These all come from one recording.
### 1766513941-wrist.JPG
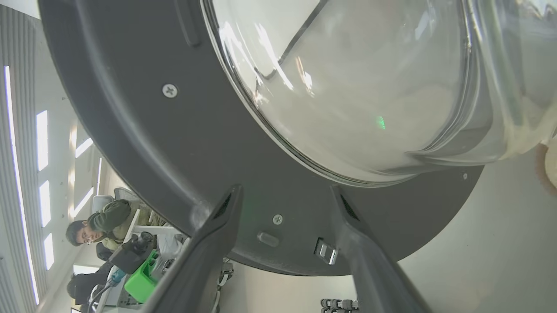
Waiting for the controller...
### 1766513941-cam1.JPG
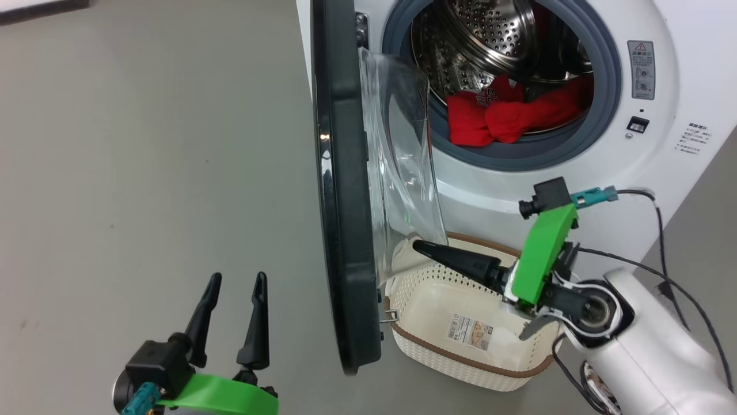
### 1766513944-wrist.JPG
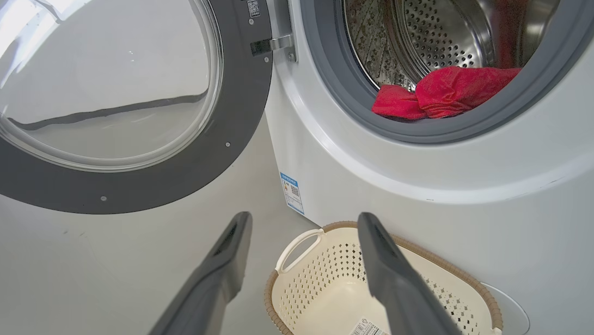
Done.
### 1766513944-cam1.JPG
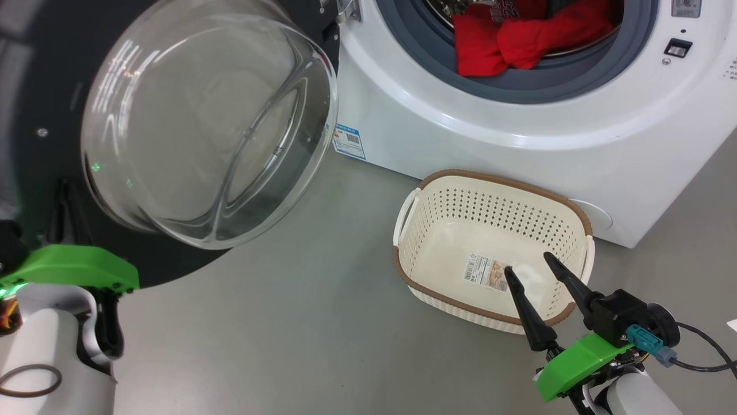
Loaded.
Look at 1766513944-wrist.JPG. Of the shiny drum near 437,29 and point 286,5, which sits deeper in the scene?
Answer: The shiny drum near 437,29.
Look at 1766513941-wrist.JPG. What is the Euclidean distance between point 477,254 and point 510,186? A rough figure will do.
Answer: 15 cm.
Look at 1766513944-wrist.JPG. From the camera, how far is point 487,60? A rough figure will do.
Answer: 53 cm.
